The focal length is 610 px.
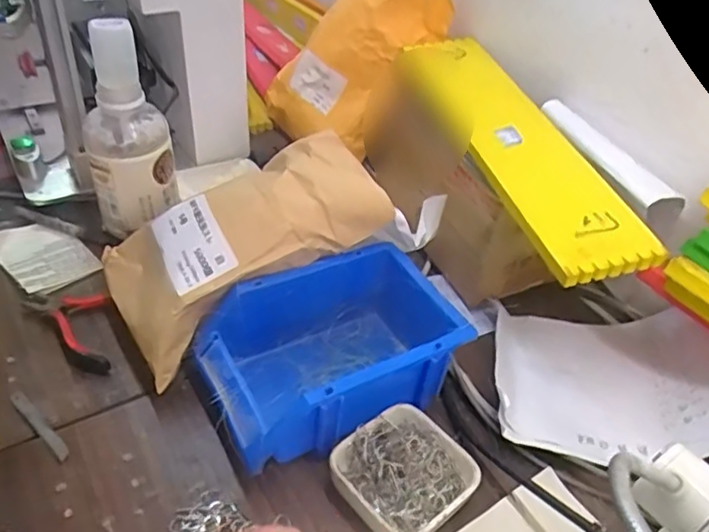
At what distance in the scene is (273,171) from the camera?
1.669 ft

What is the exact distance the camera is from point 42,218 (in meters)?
0.618

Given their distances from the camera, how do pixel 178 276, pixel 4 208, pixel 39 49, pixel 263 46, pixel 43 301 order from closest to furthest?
pixel 178 276
pixel 43 301
pixel 4 208
pixel 39 49
pixel 263 46

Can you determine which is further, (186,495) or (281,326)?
(281,326)

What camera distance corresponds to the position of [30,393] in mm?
466

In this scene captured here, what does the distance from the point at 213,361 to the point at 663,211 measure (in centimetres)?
38.7

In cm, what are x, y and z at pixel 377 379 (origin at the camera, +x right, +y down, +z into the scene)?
(1.6, 7.7, 41.2)

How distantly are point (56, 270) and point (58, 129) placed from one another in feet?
0.793

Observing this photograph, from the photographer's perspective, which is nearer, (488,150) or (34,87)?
(488,150)

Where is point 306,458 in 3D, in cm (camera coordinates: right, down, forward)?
(-3.4, 13.8, 43.5)

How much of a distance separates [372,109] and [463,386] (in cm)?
33.0

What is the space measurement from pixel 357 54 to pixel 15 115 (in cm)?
41.2

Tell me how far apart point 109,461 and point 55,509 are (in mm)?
43

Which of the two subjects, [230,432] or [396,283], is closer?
[230,432]

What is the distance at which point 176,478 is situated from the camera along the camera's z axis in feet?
1.381

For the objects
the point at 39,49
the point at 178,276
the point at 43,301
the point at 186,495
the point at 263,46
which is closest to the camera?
the point at 186,495

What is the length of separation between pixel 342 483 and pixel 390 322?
6.65 inches

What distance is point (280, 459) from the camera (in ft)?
1.410

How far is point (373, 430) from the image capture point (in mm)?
429

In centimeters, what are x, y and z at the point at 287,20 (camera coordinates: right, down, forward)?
(-11.7, -42.5, 105.3)

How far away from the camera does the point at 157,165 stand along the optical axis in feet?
1.861

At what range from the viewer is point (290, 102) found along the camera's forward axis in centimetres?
74.0

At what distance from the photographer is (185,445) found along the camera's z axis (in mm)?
442
